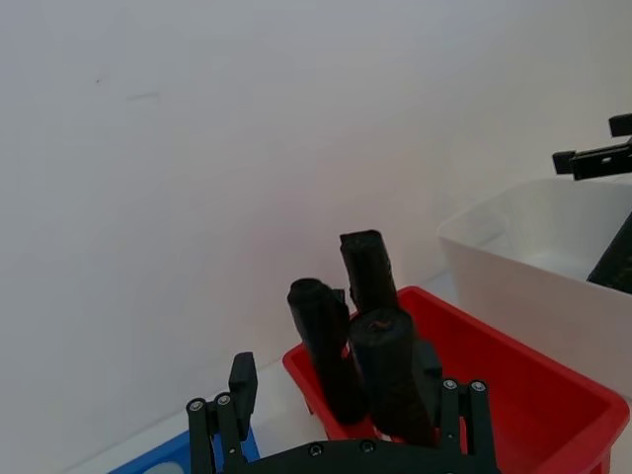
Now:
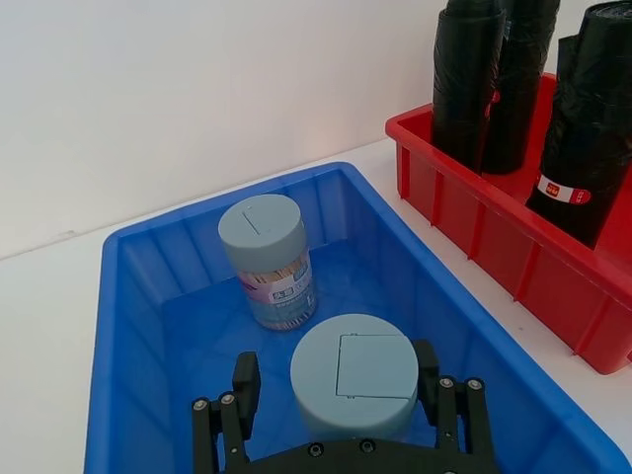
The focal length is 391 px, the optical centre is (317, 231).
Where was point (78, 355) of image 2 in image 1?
out of view
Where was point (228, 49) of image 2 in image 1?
[161, 315]
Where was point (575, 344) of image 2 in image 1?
out of view
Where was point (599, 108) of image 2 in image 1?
[375, 388]
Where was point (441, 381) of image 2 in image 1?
on the gripper
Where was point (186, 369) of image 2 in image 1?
out of view
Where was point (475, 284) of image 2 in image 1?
out of view
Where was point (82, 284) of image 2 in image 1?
out of view
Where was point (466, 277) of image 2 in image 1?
out of view
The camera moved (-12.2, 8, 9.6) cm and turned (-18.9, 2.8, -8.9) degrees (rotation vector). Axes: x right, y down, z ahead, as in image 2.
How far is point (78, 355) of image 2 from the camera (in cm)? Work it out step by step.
In image 1: out of view, so can't triangulate
Depth by eye: about 27.4 cm
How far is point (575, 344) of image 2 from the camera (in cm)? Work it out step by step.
In image 1: out of view, so can't triangulate
Depth by eye: about 22.4 cm
